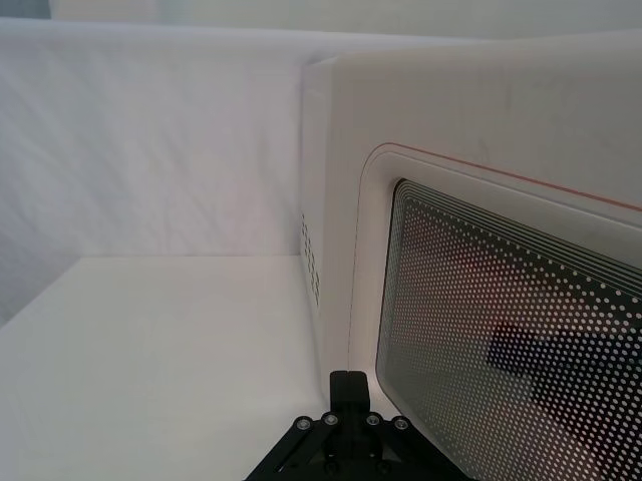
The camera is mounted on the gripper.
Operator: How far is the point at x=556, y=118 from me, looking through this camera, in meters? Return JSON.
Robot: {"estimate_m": 0.105}
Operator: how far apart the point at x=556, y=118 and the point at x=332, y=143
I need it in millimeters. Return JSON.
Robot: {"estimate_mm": 137}
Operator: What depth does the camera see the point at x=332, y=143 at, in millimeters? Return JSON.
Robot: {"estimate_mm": 228}
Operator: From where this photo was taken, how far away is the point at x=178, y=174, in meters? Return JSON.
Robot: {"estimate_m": 0.517}
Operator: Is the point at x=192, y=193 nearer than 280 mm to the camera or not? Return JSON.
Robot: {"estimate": false}
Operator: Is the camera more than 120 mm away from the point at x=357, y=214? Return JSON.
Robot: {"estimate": true}
